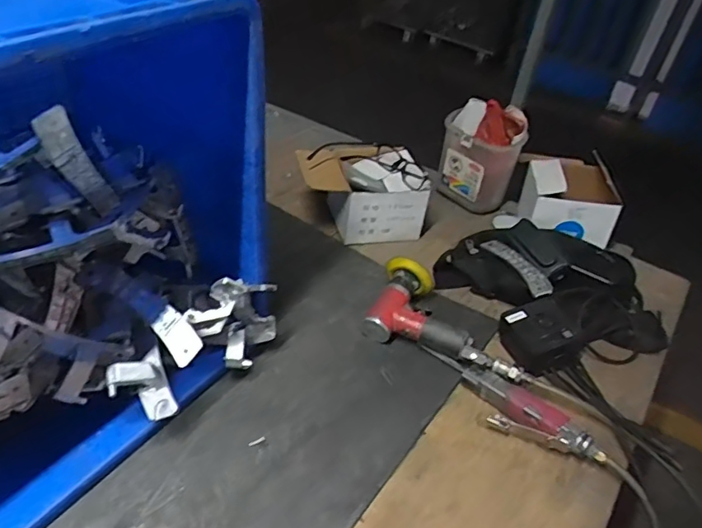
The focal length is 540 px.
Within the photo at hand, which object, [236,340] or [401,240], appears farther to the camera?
[401,240]

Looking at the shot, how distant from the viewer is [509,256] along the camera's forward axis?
0.810 meters

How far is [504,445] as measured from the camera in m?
0.596

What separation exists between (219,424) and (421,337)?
0.873 feet

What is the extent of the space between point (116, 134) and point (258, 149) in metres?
0.223

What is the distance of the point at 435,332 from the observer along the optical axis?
2.223ft

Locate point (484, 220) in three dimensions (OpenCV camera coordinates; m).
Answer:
(0.239, -0.078, 0.965)

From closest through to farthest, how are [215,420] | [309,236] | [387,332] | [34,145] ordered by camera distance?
1. [34,145]
2. [215,420]
3. [387,332]
4. [309,236]

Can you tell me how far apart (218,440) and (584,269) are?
1.779 ft

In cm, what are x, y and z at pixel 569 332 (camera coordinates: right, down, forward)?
(26.9, 8.4, 66.0)

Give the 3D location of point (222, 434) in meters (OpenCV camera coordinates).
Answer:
(-0.141, 0.186, 0.590)

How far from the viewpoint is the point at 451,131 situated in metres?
0.941

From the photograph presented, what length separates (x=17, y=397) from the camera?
502mm

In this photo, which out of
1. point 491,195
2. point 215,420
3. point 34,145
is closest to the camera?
point 34,145

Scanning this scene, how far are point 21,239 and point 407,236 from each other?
0.564 metres

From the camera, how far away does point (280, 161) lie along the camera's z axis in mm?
1174

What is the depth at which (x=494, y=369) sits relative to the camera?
650mm

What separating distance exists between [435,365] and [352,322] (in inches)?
5.02

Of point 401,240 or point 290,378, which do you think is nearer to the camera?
point 290,378

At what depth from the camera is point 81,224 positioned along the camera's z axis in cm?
51.4

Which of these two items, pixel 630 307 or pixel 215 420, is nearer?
pixel 215 420

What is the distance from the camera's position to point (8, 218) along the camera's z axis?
475mm

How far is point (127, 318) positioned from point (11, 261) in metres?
0.116
